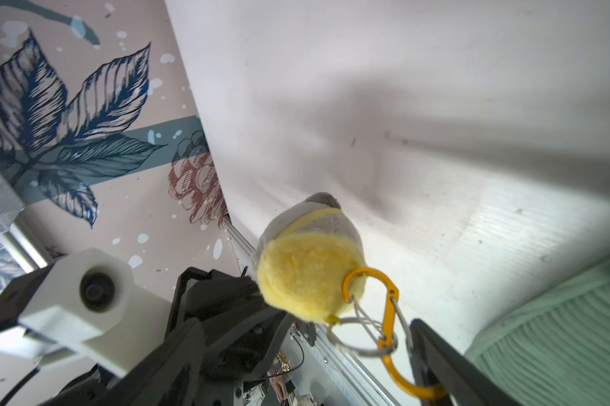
Query: Robot: what's my move to the orange S-shaped metal clip in my own frame, on all axes?
Result: right: 4.5 cm, down: 0.3 cm, back: 1.9 cm
Query: Robot: what's my move to the yellow fluffy toy in my own frame, on all axes?
Result: right: 0.6 cm, up: 2.3 cm, forward: 1.2 cm
